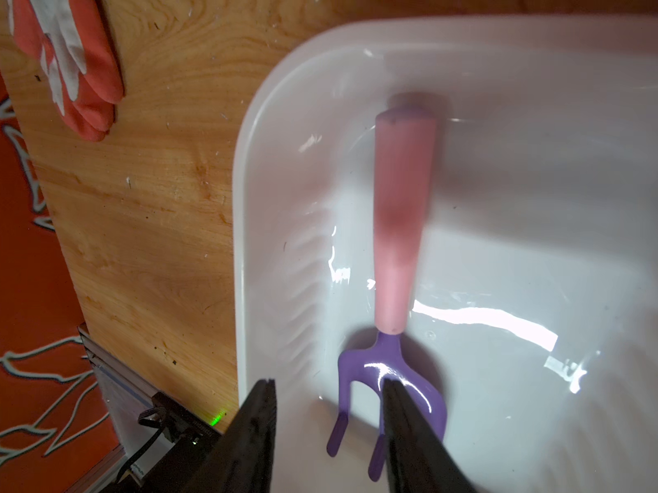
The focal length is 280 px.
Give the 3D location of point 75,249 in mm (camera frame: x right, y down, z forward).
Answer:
(-339, 4, 378)

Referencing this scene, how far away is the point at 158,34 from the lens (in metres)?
0.19

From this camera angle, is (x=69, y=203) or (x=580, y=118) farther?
(x=69, y=203)

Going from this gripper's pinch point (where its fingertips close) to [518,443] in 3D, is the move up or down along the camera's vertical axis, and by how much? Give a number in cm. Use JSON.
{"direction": "down", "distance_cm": 5.1}

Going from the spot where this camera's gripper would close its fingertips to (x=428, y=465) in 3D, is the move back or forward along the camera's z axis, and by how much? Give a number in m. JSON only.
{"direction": "back", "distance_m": 0.034}

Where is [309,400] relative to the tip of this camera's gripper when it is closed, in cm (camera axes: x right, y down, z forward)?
(-1.8, 5.6, 10.9)

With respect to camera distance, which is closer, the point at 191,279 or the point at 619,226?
the point at 619,226

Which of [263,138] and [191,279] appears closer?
[263,138]

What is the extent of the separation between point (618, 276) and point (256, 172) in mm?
147

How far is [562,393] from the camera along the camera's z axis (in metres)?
0.13

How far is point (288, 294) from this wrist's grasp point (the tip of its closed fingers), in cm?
6.6

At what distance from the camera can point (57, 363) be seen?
471mm

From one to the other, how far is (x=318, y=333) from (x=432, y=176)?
121 millimetres

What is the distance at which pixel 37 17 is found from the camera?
0.740ft

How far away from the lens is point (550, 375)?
13.1cm

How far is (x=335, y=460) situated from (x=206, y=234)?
182mm

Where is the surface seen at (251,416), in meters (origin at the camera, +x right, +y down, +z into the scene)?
(-0.021, 0.044, 0.078)

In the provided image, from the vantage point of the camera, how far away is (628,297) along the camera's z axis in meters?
0.11

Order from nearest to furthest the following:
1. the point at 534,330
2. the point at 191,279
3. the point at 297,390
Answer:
1. the point at 534,330
2. the point at 297,390
3. the point at 191,279

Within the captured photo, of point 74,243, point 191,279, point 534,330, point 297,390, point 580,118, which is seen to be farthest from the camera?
point 74,243

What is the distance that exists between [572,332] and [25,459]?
2.454 feet

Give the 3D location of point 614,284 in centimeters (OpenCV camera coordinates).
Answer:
(11.5, 1.4, 10.8)

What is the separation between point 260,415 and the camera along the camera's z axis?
0.268 ft

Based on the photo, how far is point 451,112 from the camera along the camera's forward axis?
11.7 cm

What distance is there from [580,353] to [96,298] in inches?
20.38

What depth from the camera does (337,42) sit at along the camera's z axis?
7.2cm
